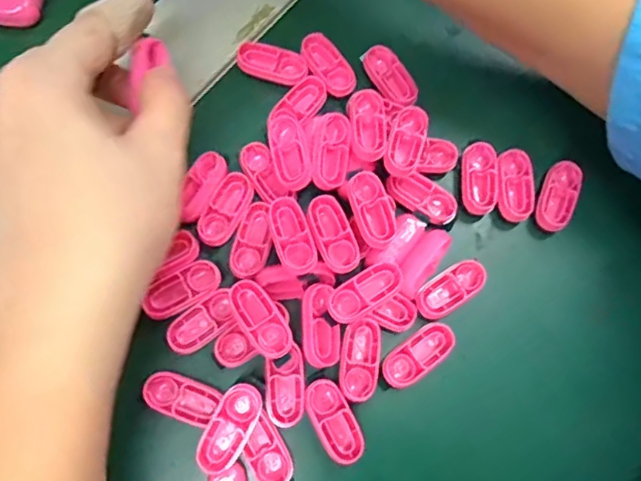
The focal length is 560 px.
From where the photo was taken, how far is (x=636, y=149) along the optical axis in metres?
0.234

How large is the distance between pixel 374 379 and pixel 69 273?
12.7 centimetres

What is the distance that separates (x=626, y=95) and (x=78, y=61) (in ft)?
0.677

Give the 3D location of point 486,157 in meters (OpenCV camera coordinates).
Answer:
(0.079, -0.040, 0.264)

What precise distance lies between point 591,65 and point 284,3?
14.8 centimetres

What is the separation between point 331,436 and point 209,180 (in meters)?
0.121

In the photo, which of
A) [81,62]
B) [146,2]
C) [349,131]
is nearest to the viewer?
[81,62]

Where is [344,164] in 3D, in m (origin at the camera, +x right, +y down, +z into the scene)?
(0.011, -0.034, 0.248)

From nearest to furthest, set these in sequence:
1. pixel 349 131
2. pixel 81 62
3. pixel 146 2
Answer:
pixel 81 62
pixel 146 2
pixel 349 131

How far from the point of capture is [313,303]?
23.3cm

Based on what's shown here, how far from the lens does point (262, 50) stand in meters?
0.267

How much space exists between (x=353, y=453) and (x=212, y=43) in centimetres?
20.4

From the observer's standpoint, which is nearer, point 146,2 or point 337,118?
point 146,2

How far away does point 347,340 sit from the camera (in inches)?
9.22

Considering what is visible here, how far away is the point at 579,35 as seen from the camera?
0.722 feet

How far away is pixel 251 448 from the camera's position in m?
0.220

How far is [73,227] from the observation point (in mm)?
168

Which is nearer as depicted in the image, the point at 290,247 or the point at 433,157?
the point at 290,247

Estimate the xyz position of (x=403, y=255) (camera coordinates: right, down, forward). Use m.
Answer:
(0.036, 0.007, 0.243)

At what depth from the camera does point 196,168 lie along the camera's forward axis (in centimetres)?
24.8

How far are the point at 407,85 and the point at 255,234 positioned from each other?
10.5cm

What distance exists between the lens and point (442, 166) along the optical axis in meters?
0.263

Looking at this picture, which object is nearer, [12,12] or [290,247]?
[290,247]
